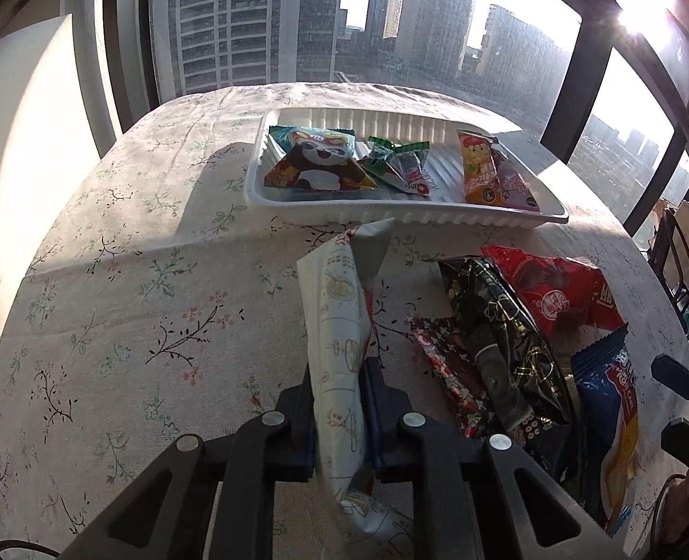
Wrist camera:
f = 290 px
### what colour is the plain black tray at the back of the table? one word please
white

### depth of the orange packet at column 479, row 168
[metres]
0.236 m

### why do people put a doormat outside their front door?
so people can wipe dirt off their shoes before coming in.

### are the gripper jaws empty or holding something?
holding something

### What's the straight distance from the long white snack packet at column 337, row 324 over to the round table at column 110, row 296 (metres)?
0.158 m

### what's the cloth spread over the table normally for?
it's used to cover and protect a table and make it look nice.

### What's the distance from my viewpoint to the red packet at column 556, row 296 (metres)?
0.124 m

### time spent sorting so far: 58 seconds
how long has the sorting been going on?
58 seconds

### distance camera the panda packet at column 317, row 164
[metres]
0.186 m

